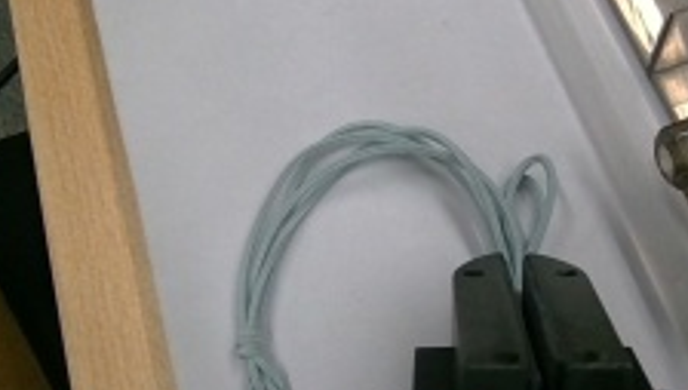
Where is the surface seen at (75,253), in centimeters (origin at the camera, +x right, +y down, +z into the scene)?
(-5.4, 1.3, 14.7)

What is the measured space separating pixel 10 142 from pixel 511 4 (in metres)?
0.24

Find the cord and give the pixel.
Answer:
(311, 274)

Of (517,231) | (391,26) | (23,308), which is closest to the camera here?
(517,231)

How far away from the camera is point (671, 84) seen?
12.3 centimetres

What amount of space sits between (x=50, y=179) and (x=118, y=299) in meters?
0.03

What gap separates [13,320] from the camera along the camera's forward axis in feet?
0.72

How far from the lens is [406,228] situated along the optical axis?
0.393 ft

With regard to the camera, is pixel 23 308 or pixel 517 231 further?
pixel 23 308

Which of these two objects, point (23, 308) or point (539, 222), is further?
point (23, 308)

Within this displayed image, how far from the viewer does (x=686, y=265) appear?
0.11m

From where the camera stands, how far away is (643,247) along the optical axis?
0.11 meters

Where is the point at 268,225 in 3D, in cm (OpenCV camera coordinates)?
(-1.3, 0.6, 12.4)

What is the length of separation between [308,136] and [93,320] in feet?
0.19

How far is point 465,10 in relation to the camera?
0.448 ft

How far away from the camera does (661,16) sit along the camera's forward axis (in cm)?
12.9

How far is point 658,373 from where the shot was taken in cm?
10.2
